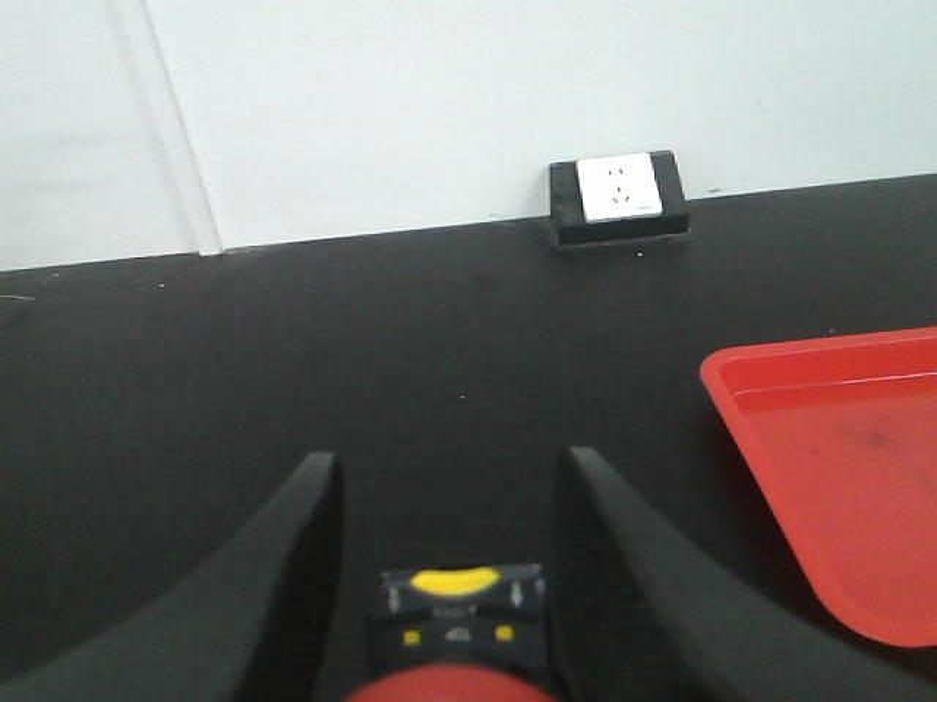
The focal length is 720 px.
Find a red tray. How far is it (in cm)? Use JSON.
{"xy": [830, 417], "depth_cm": 54.1}
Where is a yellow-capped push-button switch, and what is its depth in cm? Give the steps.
Position in the image: (444, 584)
Edges: (412, 585), (498, 579)
Span in pixels = sqrt((498 - 412)^2 + (585 - 579)^2) = 86 px
Physical span: about 1.2 cm
Depth = focal length * physical span / span in pixels = 720 * 1.2 / 86 = 10.0 cm
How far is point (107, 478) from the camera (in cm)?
57.7
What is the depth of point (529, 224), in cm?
89.1
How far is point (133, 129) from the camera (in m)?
0.84
